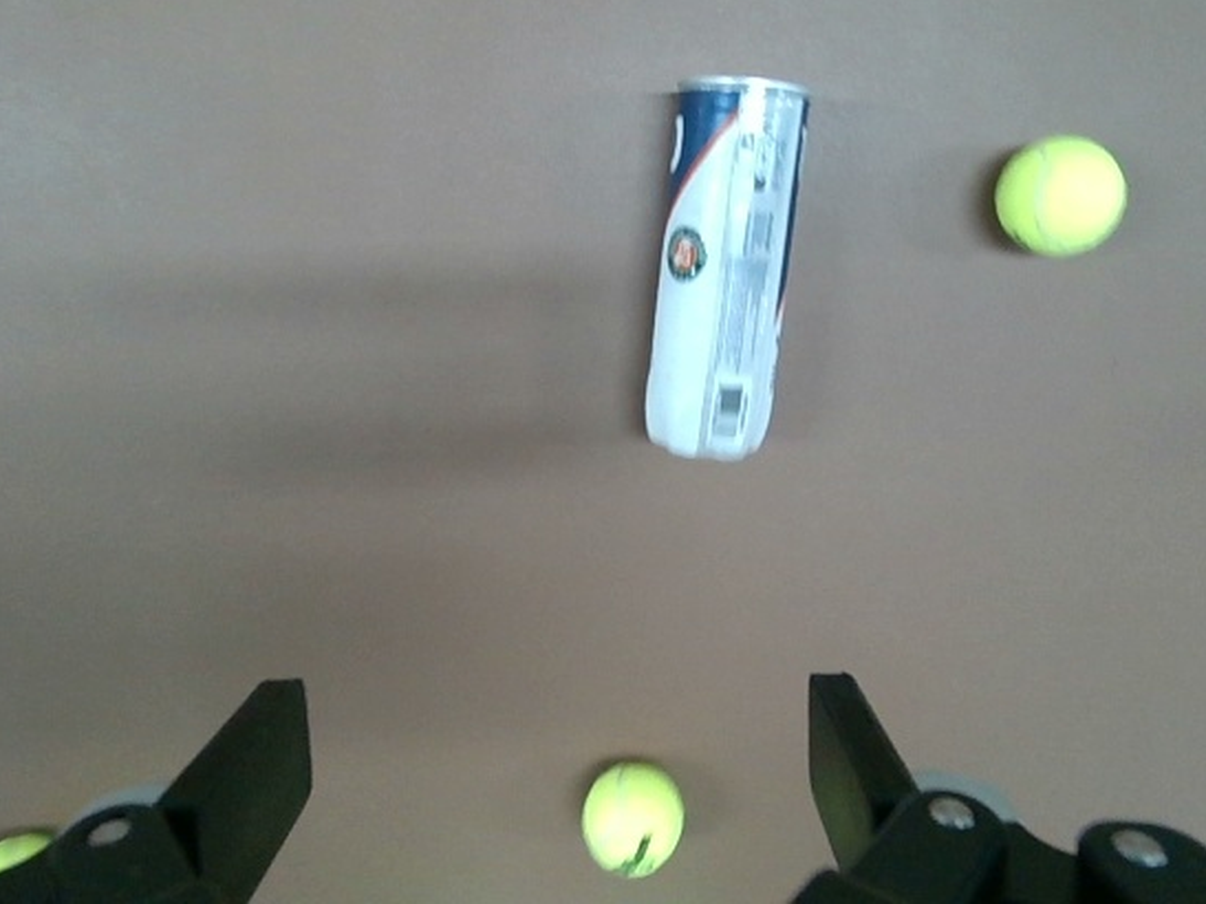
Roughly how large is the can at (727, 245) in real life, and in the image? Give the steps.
Real size ~ 20.7 cm
Opposite edges: (704, 456), (746, 77)
Size in the image = sqrt((746 - 704)**2 + (456 - 77)**2) = 381 px
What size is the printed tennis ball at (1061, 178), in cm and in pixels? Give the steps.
Real size ~ 6.6 cm
Opposite edges: (1061, 135), (1061, 254)
Size in the image = 254 - 135 = 119 px
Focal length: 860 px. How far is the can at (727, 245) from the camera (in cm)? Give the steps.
Distance = focal length * real size / size in the image = 860 * 20.7 / 381 = 46.7 cm
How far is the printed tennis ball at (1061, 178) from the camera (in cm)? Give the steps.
Distance = focal length * real size / size in the image = 860 * 6.6 / 119 = 47.7 cm
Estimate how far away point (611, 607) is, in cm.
58.6
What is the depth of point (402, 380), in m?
0.553
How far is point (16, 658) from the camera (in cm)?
59.7
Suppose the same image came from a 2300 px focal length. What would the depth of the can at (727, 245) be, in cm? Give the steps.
Distance = focal length * real size / size in the image = 2300 * 20.7 / 381 = 125.0 cm
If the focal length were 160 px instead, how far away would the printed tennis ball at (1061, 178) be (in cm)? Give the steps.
Distance = focal length * real size / size in the image = 160 * 6.6 / 119 = 8.9 cm
